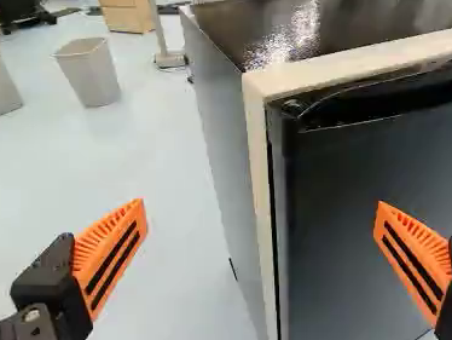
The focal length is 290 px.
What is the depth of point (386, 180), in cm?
28.1
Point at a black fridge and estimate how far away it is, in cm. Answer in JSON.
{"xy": [423, 99], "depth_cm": 24.7}
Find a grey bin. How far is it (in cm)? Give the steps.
Position in the image: (85, 58)
Endpoints: (78, 39), (95, 105)
Apparent size = √((95 − 78)² + (105 − 39)²) = 68 px
True size ≈ 43.3 cm
Distance from the camera = focal length × true size ÷ apparent size = 290 × 43.3 ÷ 68 = 184.7 cm
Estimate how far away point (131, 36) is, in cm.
326.2
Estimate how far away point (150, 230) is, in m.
1.084
